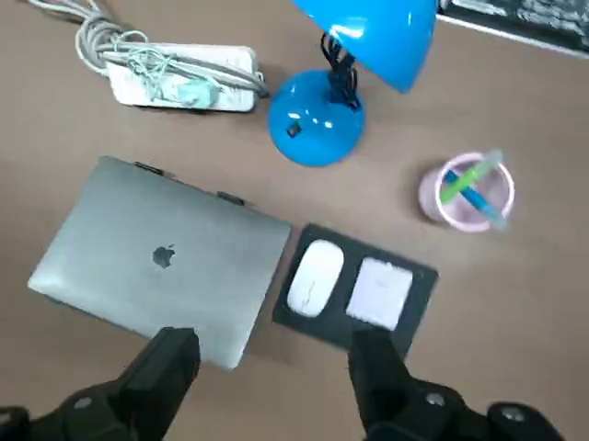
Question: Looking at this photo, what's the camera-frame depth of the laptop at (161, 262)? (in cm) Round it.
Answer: 49

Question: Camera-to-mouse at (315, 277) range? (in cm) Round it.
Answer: 50

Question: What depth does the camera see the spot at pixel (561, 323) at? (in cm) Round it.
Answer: 48

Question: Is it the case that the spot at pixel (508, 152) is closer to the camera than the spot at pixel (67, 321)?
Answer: yes

